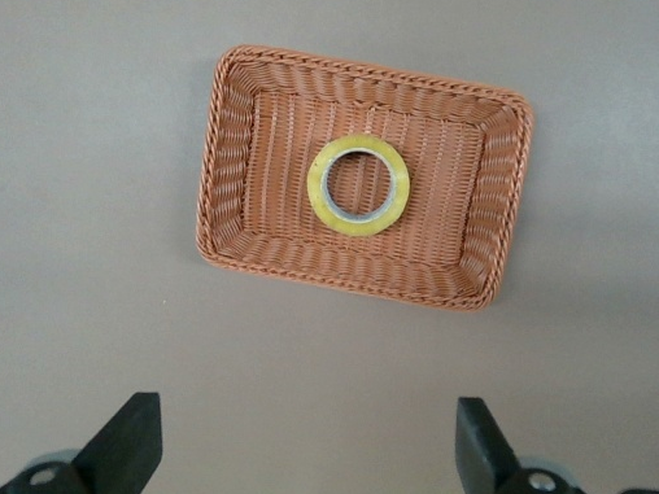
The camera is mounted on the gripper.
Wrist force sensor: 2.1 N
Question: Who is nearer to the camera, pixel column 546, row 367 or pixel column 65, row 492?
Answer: Looks like pixel column 65, row 492.

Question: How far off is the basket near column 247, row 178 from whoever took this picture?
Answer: It's roughly 60.9 centimetres from the lens.

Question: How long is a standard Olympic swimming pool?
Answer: 50 metres

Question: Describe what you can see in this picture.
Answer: A roll of yellowish tape sits in a brown woven basket on a plain grey surface, with two dark gripper fingers at the bottom edge.

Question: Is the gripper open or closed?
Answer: The gripper is open.

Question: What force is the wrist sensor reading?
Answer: 2.1 N

